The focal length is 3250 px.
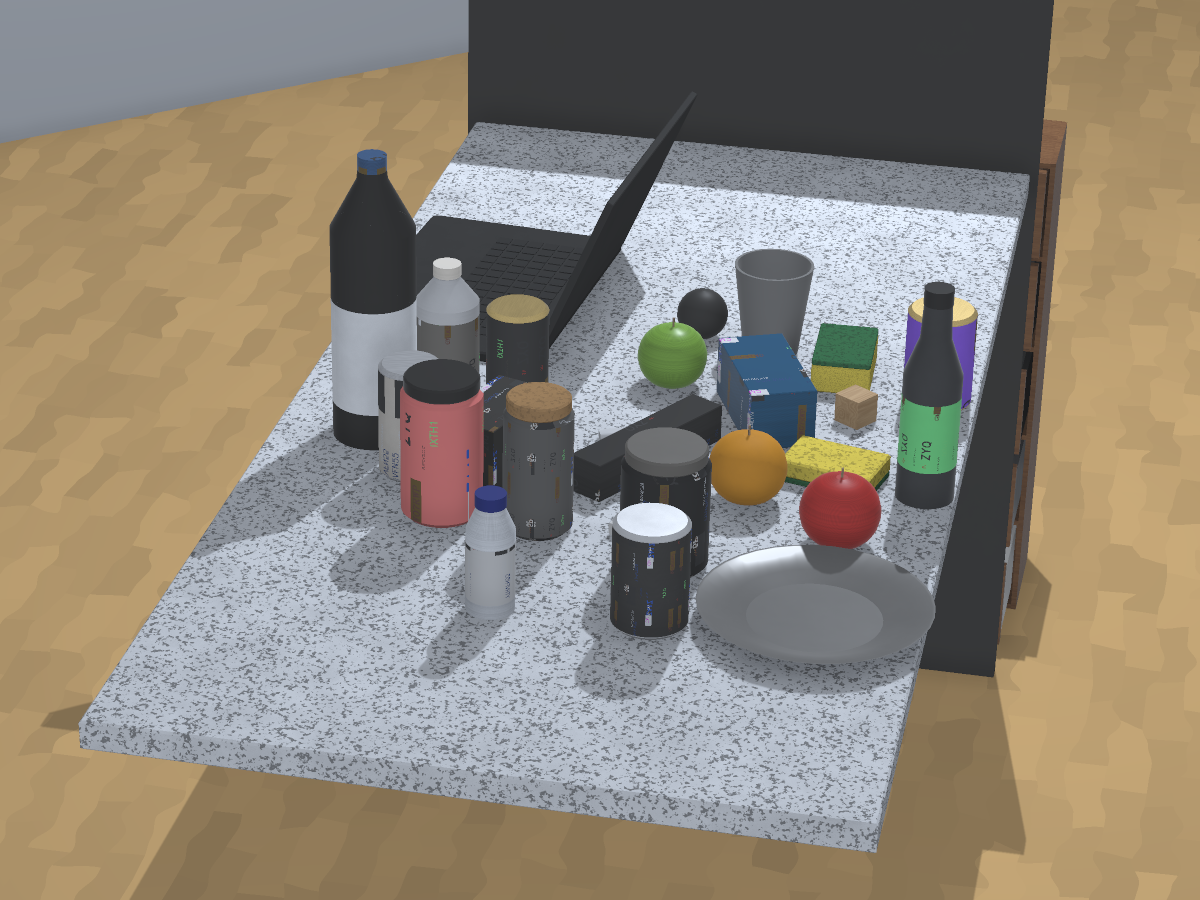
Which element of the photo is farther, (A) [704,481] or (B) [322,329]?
(B) [322,329]

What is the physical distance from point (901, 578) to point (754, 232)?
0.88 metres

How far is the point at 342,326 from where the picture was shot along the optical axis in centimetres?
331.1

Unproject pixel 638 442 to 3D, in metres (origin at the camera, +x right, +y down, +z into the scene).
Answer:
(0.037, -0.007, 3.106)

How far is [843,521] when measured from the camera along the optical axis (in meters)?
3.15

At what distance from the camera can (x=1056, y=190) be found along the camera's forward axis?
4.34 metres

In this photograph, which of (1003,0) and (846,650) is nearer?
(846,650)

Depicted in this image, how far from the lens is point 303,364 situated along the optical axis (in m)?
5.23

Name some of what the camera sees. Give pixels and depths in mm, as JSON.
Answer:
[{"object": "bottle", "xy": [449, 315], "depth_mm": 3435}]

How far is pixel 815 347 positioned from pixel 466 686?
74.6 centimetres

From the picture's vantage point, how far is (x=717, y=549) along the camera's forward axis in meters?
3.19

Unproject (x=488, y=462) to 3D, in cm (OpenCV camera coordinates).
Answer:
(-11.2, 1.3, 325.7)

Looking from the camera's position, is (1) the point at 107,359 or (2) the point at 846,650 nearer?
(2) the point at 846,650

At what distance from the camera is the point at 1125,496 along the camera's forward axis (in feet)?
16.02

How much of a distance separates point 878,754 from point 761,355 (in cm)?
68.6

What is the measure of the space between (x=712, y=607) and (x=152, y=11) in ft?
10.97

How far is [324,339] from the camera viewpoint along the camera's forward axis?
531.8 cm

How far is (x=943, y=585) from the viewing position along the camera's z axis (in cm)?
435.8
